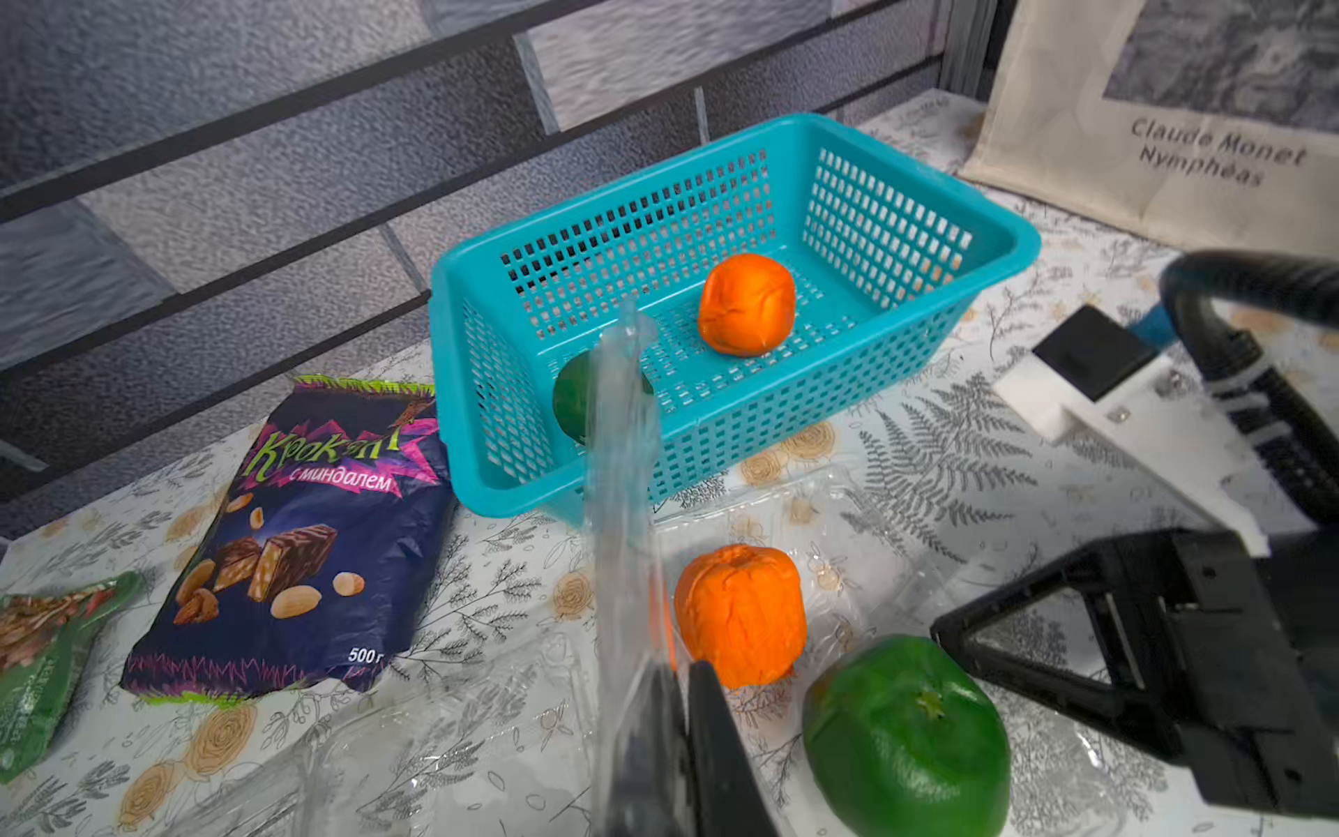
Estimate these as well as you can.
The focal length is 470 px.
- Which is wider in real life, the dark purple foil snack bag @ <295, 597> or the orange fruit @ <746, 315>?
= dark purple foil snack bag
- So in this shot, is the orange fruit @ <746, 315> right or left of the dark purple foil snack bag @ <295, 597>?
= right
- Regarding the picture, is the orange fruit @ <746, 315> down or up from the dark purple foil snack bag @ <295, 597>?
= up
